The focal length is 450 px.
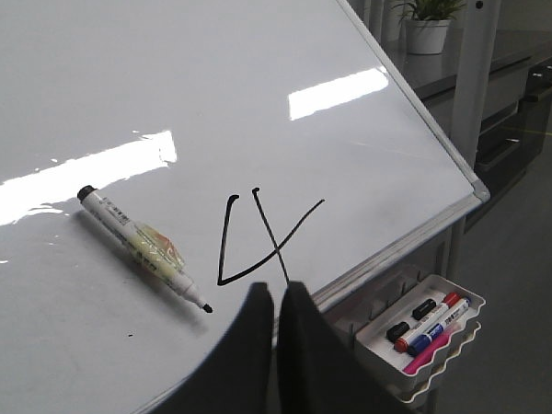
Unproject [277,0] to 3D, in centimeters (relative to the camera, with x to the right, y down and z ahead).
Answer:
(0.2, -27.2, 58.9)

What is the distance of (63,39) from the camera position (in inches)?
16.06

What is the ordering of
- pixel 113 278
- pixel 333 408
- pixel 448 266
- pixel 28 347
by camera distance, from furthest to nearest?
pixel 448 266 → pixel 113 278 → pixel 28 347 → pixel 333 408

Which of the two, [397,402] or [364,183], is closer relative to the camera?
[397,402]

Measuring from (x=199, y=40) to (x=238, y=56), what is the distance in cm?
4.7

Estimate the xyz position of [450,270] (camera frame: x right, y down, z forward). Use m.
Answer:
(0.271, 0.098, 0.714)

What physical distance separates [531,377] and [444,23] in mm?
1288

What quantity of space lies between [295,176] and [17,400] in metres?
0.298

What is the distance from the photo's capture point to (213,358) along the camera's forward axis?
79mm

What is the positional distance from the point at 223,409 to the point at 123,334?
288 millimetres

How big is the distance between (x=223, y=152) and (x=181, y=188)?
0.062 meters

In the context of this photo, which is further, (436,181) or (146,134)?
(436,181)

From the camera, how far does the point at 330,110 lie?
1.786ft

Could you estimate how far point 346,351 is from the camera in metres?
0.084

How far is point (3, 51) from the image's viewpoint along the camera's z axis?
37.6cm

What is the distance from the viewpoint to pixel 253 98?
0.490 metres

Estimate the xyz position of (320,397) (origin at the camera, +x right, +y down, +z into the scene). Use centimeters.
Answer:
(0.7, 2.8, 6.9)

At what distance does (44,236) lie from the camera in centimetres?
33.0

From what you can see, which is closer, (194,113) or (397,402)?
(397,402)

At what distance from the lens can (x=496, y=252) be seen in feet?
6.023

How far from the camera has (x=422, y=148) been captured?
1.960ft

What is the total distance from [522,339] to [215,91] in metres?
1.395

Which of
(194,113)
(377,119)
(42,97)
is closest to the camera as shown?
(42,97)
